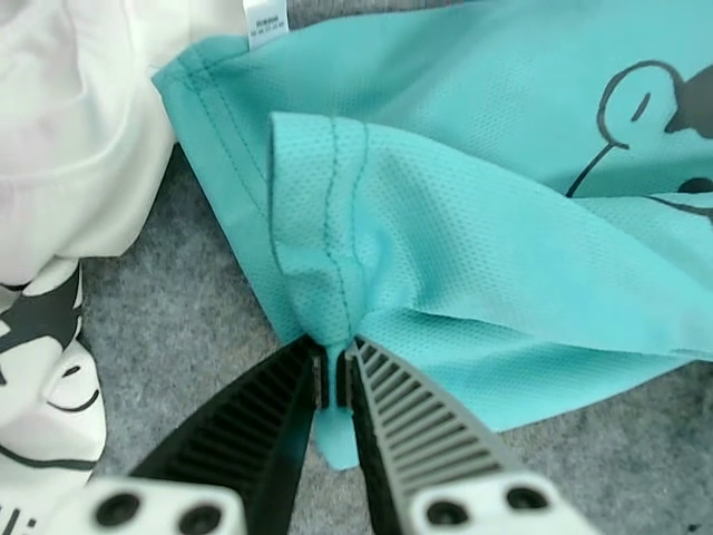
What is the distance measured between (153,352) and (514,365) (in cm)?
12.2

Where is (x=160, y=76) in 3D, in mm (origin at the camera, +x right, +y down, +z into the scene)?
(-59, -59, 161)

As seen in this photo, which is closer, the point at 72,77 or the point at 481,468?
the point at 481,468

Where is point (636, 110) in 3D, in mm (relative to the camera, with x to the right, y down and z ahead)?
(95, -50, 167)

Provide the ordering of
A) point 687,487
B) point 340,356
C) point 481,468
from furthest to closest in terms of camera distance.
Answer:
point 687,487 → point 340,356 → point 481,468

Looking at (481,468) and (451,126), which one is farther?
(451,126)

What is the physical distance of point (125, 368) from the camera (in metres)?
0.178

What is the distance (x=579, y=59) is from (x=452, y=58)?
0.136 feet

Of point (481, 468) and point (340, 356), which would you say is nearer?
point (481, 468)

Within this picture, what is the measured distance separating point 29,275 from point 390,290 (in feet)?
0.354

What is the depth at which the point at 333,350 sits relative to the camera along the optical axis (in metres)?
0.129

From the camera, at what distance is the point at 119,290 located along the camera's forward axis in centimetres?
17.7

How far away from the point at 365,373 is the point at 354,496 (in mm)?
83

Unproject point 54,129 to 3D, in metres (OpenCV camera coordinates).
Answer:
(-0.086, -0.039, 0.150)

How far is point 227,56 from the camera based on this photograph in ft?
0.519

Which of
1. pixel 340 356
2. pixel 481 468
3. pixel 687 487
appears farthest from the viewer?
pixel 687 487

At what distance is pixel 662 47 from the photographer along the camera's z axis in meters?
0.166

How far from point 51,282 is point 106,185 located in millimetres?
33

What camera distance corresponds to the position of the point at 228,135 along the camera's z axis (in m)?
0.159

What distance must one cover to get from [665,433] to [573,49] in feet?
0.460

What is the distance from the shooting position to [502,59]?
15.9cm

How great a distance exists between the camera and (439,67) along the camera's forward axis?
0.160m

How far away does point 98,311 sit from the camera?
177 mm
